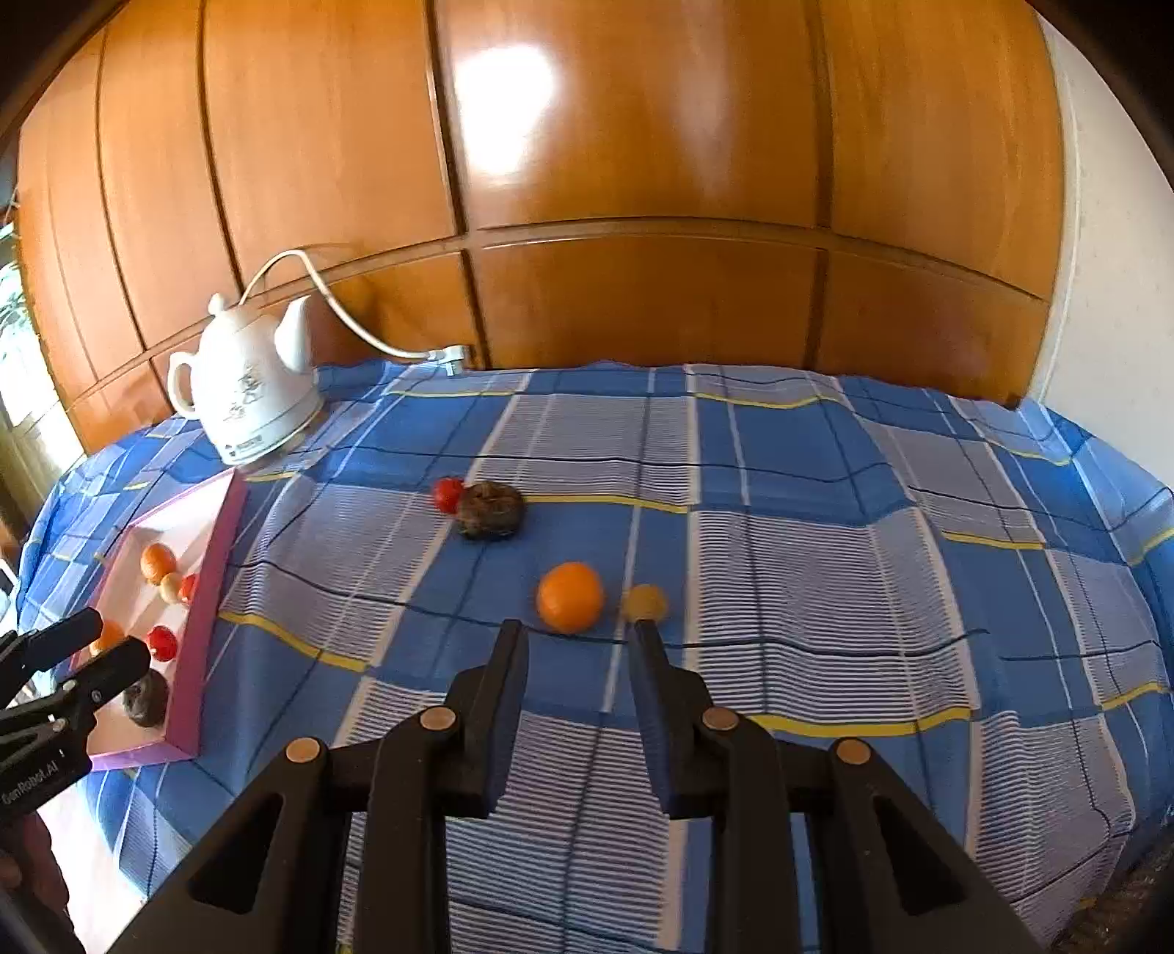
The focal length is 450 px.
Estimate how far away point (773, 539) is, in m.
0.276
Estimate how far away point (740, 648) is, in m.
0.220
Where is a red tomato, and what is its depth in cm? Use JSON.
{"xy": [446, 492], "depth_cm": 31.3}
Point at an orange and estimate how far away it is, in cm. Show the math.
Pixel: (569, 601)
Edge pixels: (555, 567), (586, 629)
Apparent span = √((586 - 555)² + (629 - 567)²) = 69 px
True span ≈ 3.7 cm
Depth = focal length × true span / apparent span = 450 × 3.7 / 69 = 24.1 cm
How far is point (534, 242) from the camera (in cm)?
42.1
